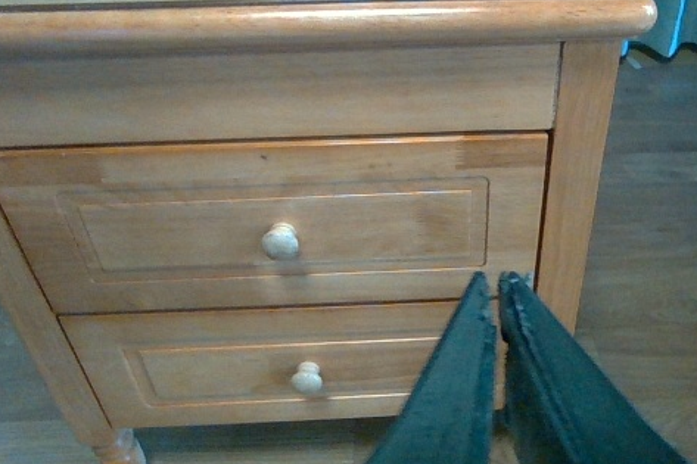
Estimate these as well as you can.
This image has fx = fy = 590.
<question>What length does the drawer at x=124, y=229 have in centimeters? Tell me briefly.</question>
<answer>Roughly 36.8cm at its longest.</answer>
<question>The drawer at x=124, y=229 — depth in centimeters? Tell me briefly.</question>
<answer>About 40.8cm from the camera.</answer>
